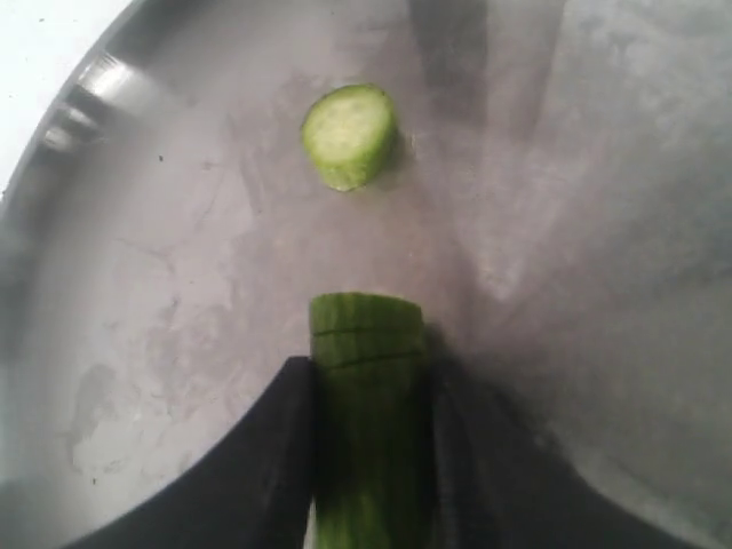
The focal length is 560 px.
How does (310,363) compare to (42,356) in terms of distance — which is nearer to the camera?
(310,363)

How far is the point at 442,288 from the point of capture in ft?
0.42

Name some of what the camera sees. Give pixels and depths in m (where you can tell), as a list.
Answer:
- steel plate [173,264]
- round cut slice [349,135]
- green vegetable [371,342]: 0.106 m

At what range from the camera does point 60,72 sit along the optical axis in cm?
18.5

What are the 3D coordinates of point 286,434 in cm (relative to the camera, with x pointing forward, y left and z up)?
(8.6, 1.2, -2.8)

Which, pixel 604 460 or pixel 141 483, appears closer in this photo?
pixel 604 460

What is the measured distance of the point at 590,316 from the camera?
11.8 cm

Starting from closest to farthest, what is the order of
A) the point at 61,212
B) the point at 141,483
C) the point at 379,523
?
1. the point at 379,523
2. the point at 141,483
3. the point at 61,212

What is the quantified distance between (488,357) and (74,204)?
4.92 inches

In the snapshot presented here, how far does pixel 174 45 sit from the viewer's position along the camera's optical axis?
169mm

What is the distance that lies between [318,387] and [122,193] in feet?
0.30

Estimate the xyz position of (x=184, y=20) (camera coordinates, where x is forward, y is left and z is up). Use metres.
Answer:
(0.169, 0.053, 0.068)

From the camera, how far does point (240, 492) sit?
0.07 m

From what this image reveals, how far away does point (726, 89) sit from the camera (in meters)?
0.12

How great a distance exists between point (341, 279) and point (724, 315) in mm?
79

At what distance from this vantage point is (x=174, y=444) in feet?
0.45

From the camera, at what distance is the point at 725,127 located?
0.390 ft
